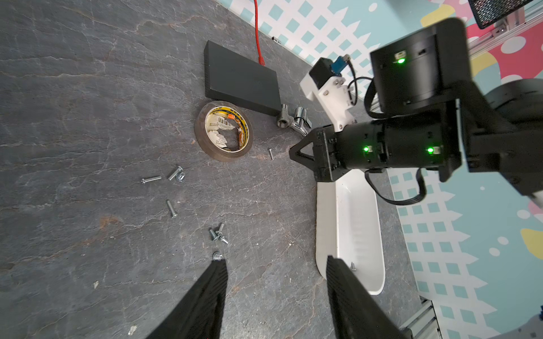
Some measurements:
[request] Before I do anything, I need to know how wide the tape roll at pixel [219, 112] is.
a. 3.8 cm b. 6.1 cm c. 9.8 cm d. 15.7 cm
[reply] c
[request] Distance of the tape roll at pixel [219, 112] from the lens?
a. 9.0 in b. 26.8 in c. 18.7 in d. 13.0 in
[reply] d
